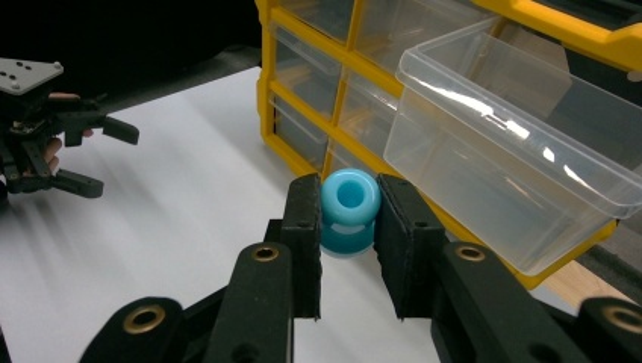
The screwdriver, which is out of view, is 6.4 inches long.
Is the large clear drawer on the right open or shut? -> Open
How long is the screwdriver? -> The screwdriver is 6.4 inches long.
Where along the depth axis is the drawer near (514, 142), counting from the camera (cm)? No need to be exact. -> Maybe 15 centimetres.
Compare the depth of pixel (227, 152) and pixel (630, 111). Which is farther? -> Pixel (227, 152) is the more distant one.
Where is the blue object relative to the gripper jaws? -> The blue object is between the two black gripper jaws.
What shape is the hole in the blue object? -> Round
